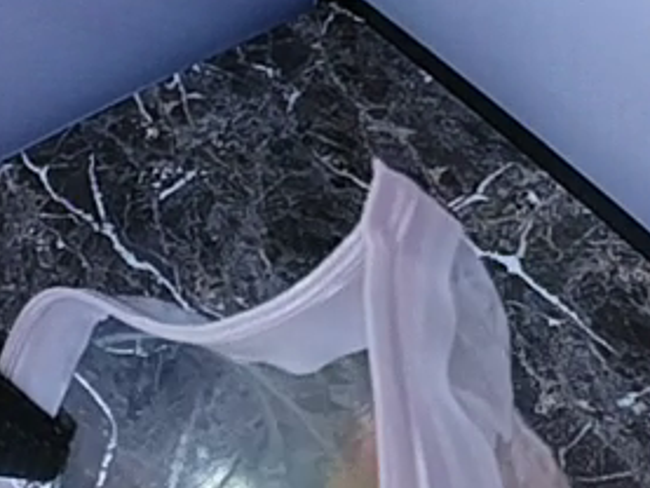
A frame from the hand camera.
Could you tell me how far apart point (339, 144) and point (139, 38) really are?
A. 4.7 in
B. 9.3 in
C. 18.4 in
D. 2.4 in
B
Could you tell me how far apart point (339, 87) and point (19, 303) really are?
A. 13.1 in
B. 25.3 in
C. 6.8 in
A
Could you tell me how far apart point (397, 24) and point (210, 34) really are?
A. 7.5 in
B. 15.4 in
A
If I'm looking through this camera, how far away is point (210, 34)?
A. 31.3 in
B. 8.4 in
C. 20.1 in
D. 13.0 in
A
Guess how far point (151, 118) is from the lens.
A. 14.4 in
B. 27.8 in
B
is point (339, 87) closer than 14 in to the camera
A. Yes
B. No
B
Give me the depth of point (397, 24).
A. 31.0 in
B. 46.9 in
A
